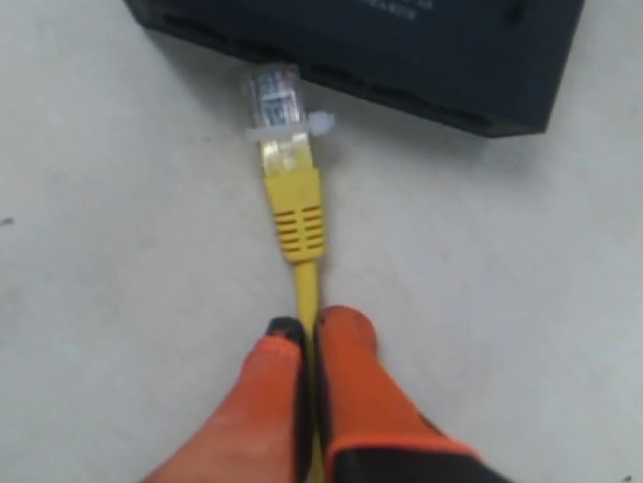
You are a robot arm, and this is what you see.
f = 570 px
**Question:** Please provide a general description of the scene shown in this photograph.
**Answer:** A gripper with orange-red fingers holds a yellow network cable above a pale surface. The cable's clear plastic connector points towards a black, box-shaped device at the top of the view. A small white piece of plastic is visible around the connector.

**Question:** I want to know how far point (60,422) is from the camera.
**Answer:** 4.9 in

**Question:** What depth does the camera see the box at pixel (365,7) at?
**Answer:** 4.1 in

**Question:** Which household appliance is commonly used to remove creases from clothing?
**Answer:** An iron

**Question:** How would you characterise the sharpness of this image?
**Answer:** The image is rather soft and slightly blurred.

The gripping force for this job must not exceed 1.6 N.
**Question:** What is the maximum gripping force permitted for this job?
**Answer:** 1.6 N

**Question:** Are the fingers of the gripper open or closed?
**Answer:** Closed around the cable

